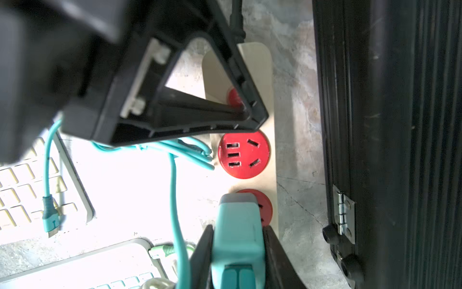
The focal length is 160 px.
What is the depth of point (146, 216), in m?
0.160
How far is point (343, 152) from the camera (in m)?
0.108
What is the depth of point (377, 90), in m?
0.078
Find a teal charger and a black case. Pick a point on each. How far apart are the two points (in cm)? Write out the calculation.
Teal charger: at (238, 247), depth: about 7.2 cm
Black case: at (388, 45), depth: about 7.3 cm
Difference across the image: about 10.8 cm
Depth difference = 7.3 - 7.2 = 0.1 cm
Distance = sqrt(difference across the image^2 + depth difference^2) = sqrt(10.8^2 + 0.1^2) = 10.8 cm
